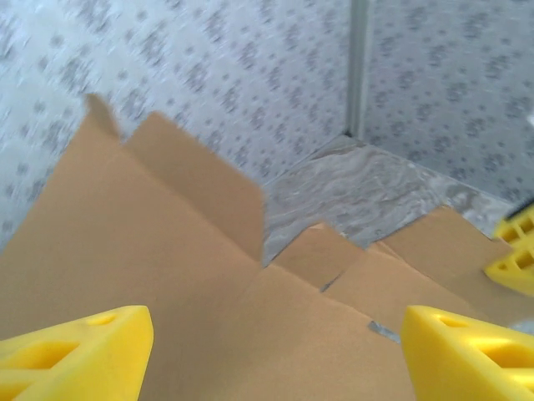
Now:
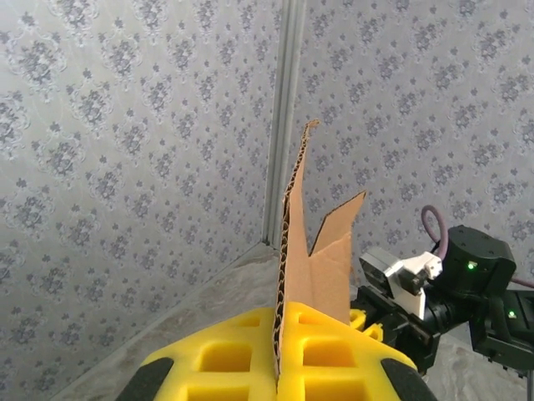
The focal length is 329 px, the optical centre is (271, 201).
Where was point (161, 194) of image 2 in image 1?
[216, 65]
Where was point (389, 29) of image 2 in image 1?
out of view
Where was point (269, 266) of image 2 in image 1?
[350, 157]
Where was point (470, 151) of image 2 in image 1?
out of view
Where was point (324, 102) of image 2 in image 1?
out of view
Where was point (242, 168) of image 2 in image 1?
[312, 37]
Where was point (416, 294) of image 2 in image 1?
out of view
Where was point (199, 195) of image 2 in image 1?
[263, 70]
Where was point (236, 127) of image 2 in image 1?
out of view
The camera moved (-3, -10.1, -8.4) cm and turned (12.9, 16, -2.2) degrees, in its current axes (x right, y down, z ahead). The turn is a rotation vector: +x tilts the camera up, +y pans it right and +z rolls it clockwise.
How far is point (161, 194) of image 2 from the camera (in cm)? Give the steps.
Match in image 1: (216, 65)
Lens distortion: small
Without the rotation = (216, 65) rotated by (-12.9, -16, 2.2) degrees = (126, 134)
Shift in y = 134 - 194 = -60 px
Pixels from centre = 134 - 201 = -67 px
Depth = (focal length * move down - pixels from centre * move ahead) / shift = (329 * (-10.1) - (-67) * (-8.4)) / (-60) = (-3322.9 - 562.8) / (-60) = -3885.7 / (-60) = 64.8 cm
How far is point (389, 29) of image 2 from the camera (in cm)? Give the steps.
Match in image 1: out of view, so can't triangulate
Estimated depth ~ 66.9 cm
